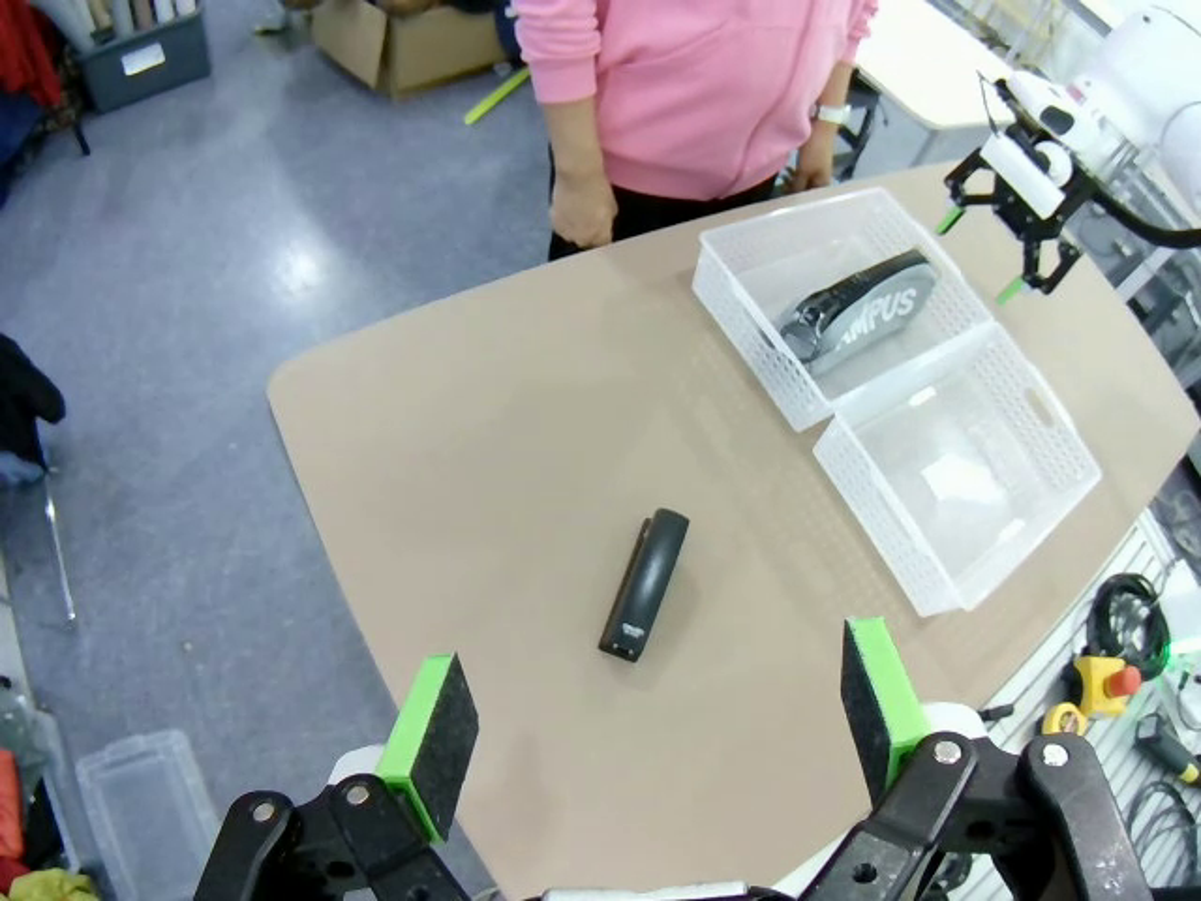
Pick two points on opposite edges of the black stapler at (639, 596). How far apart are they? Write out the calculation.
Physical span ≈ 11.8 cm
Edges: (618, 655), (671, 511)
Span in pixels = √((671 - 618)² + (655 - 511)²) = 153 px
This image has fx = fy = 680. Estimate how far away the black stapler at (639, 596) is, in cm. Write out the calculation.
Distance = focal length · physical span / span in pixels = 680 · 11.8 / 153 = 52.4 cm
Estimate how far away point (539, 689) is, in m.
0.502
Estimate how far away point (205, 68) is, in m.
2.010
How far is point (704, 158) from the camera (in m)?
0.808
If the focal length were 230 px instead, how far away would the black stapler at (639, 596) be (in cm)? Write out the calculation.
Distance = focal length · physical span / span in pixels = 230 · 11.8 / 153 = 17.7 cm
